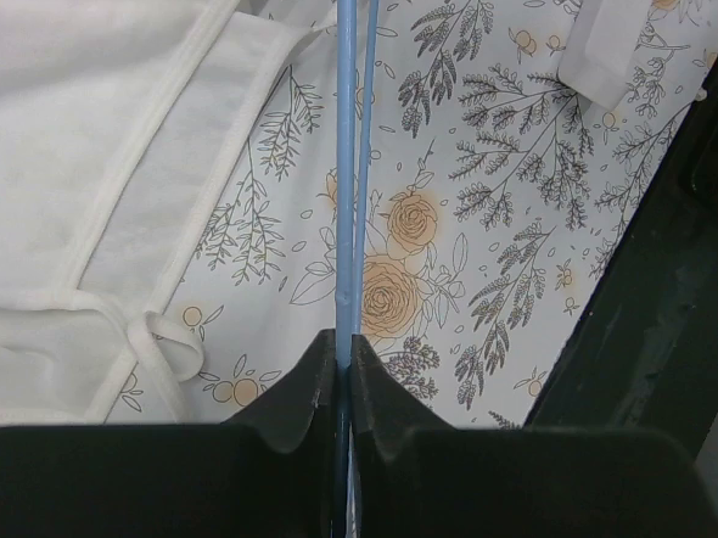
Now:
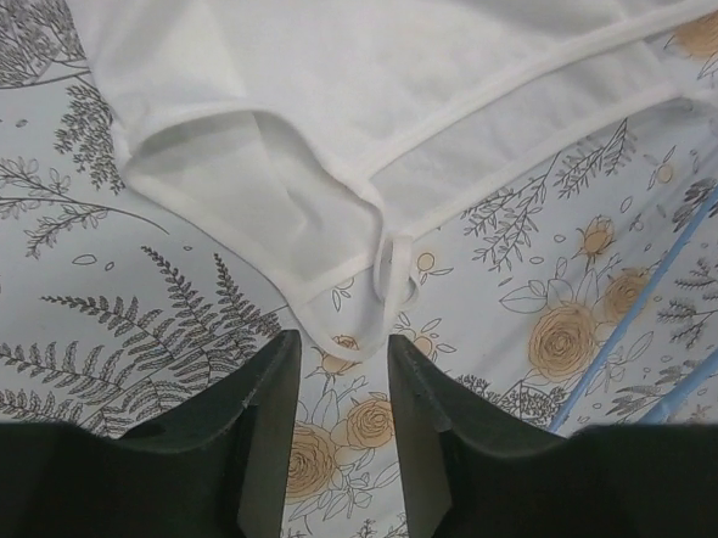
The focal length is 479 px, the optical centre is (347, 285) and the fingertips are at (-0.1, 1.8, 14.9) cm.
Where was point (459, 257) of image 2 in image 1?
[221, 292]
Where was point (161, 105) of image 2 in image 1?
out of view
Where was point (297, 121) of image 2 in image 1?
out of view
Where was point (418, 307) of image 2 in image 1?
[213, 359]
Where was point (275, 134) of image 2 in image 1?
out of view
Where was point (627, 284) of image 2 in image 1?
[404, 209]
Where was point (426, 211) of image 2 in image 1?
[156, 276]
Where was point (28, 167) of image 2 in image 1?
out of view
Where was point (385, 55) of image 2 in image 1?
[16, 176]
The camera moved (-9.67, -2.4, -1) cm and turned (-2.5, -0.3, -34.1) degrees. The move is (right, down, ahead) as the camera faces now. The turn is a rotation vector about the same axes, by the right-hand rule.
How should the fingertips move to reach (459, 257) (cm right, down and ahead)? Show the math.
Same point in image 1: (221, 292)
Lens distortion: small
Without the rotation = (221, 292) rotated by (2.5, 0.3, 34.1) degrees = (247, 201)
Disparity in x = 247 − 459 = -212 px
Pixels from centre = 247 − 347 = -100 px
Depth = (focal length × move right − pixels from centre × move ahead) / disparity = (479 × (-9.67) − (-100) × (-1)) / (-212) = (-4631.93 − 100) / (-212) = -4731.93 / (-212) = 22.3 cm
Right of the camera = (x − centre x) × depth / focal length = (459 − 347) × 22.3 / 479 = 5.2 cm
Down from the camera = (y − centre y) × depth / focal length = (257 − 285) × 22.3 / 479 = -1.3 cm
Offset = (right, down, depth) − fingertips = (5.2, -1.3, 22.3) − (-0.1, 1.8, 14.9) = (5.3, -3.1, 7.4) cm
If I closed now, would that point be between the fingertips? no
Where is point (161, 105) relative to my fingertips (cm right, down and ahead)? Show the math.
Same point in image 1: out of view, so can't triangulate
Depth by eye ≈ 18.1 cm
Right of the camera = (x − centre x) × depth / focal length = (161 − 347) × 18.1 / 479 = -7.0 cm
Down from the camera = (y − centre y) × depth / focal length = (105 − 285) × 18.1 / 479 = -6.8 cm
Offset = (right, down, depth) − fingertips = (-7.0, -6.8, 18.1) − (-0.1, 1.8, 14.9) = (-6.9, -8.6, 3.2) cm
If I closed now, would that point be between the fingertips? no
